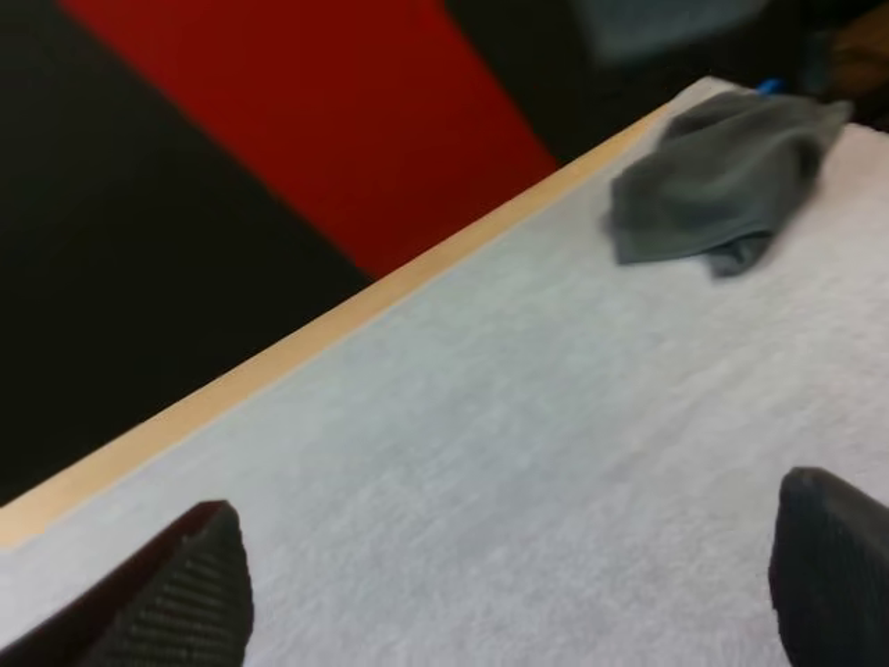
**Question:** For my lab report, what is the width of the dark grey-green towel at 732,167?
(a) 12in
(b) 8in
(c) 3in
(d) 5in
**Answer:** d

